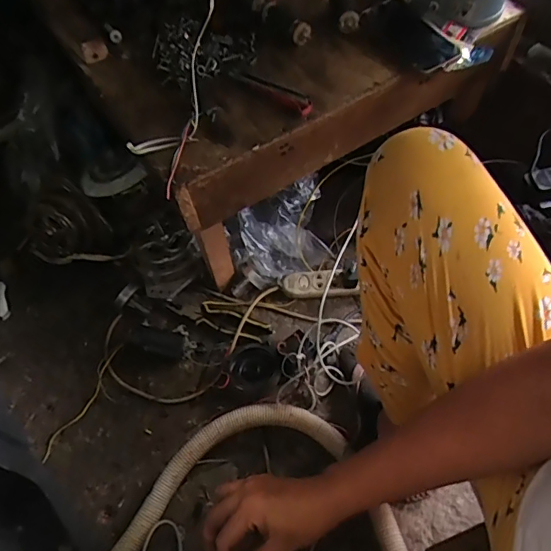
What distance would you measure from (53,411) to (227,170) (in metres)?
0.498

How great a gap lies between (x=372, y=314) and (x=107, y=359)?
0.479 meters

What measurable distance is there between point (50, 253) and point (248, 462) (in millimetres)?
521

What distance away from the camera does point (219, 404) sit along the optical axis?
76.9cm

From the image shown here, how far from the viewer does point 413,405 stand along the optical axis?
22.48 inches

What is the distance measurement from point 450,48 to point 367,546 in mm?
698

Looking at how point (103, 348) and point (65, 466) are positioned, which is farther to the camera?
point (103, 348)

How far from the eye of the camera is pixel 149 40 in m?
0.705

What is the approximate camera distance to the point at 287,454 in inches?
28.29

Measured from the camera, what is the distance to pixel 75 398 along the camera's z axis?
2.560 feet

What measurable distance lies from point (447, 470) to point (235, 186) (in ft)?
1.375

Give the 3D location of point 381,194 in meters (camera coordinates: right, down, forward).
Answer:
(0.112, -0.085, 0.491)

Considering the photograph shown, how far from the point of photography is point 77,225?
2.758 ft

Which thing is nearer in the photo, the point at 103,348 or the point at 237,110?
the point at 237,110

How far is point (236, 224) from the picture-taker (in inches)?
35.27

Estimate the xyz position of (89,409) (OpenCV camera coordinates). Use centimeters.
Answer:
(-30.2, 21.7, 76.9)

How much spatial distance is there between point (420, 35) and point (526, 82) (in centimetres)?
23.7

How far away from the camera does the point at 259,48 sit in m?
0.702

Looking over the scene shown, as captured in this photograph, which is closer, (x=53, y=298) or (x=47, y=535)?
(x=47, y=535)

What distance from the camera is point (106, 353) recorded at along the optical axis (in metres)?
0.806

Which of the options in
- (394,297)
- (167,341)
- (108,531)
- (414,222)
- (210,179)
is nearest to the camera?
(414,222)

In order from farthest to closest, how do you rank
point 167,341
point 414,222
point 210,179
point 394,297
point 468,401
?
point 167,341
point 210,179
point 394,297
point 414,222
point 468,401

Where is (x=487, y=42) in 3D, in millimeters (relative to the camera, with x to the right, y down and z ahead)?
(335, -367, 727)
